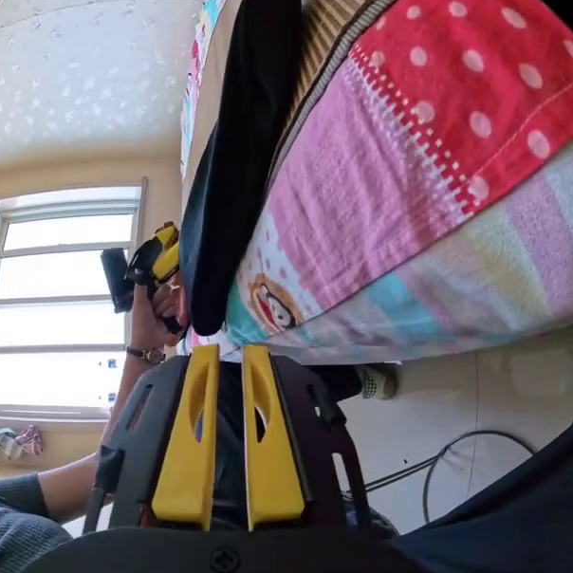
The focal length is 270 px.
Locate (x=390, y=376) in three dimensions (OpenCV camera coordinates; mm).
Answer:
(373, 287, 872)

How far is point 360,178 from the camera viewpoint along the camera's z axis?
13.1 centimetres

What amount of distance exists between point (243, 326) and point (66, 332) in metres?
1.859

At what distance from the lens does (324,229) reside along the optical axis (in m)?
0.165

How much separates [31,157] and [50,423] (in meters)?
2.085

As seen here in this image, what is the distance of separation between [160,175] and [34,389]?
1.889m

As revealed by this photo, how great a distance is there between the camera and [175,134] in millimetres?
1762

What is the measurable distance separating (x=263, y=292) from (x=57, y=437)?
180.9cm

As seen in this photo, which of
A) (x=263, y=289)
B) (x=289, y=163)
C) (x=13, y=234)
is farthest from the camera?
(x=13, y=234)

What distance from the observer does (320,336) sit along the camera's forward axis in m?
0.231

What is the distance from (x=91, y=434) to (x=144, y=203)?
1699 mm

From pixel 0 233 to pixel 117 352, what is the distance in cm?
158.8

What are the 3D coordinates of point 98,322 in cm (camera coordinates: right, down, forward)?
(-132.1, 19.3, 155.9)

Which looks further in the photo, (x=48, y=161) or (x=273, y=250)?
(x=48, y=161)

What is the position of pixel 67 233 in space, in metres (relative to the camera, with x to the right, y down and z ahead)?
(-1.703, -0.544, 1.689)

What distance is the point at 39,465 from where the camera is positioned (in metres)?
0.890

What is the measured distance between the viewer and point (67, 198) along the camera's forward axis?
65.74 inches

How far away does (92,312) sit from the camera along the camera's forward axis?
1.562 m

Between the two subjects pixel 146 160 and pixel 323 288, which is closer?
pixel 323 288

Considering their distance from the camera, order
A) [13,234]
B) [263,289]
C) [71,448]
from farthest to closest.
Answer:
1. [13,234]
2. [71,448]
3. [263,289]

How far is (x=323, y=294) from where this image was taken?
18.9 cm

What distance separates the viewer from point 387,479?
2.627 ft
